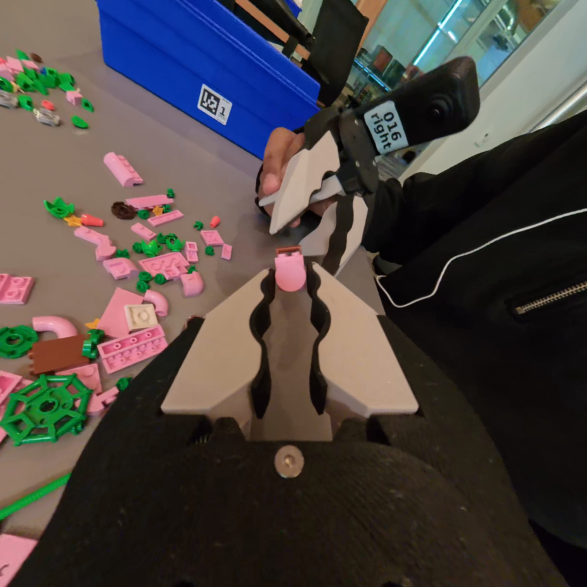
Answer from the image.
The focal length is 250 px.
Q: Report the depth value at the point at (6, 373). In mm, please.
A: 107
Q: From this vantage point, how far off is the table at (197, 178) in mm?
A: 275
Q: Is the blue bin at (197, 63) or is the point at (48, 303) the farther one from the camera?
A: blue bin at (197, 63)
